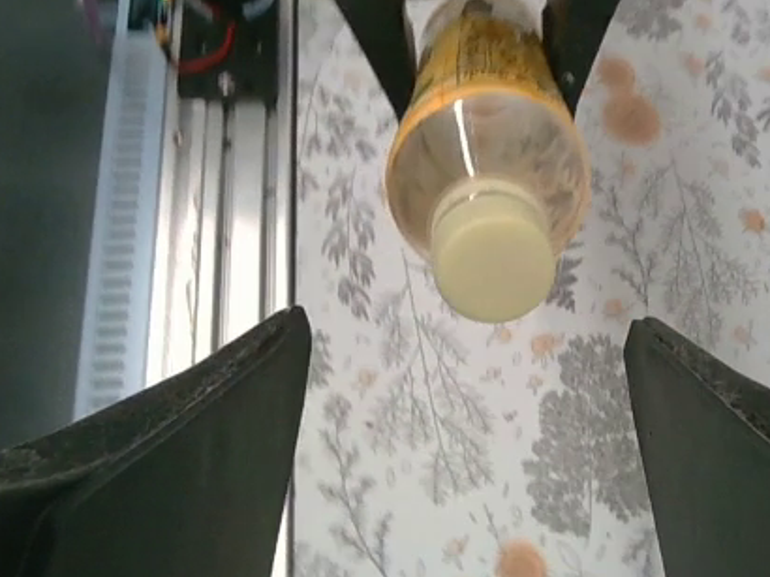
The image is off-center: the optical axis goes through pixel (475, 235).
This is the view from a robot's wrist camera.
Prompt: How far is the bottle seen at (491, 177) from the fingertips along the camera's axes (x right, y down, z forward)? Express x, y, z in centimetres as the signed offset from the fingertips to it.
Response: 0.6, -3.4, 4.2

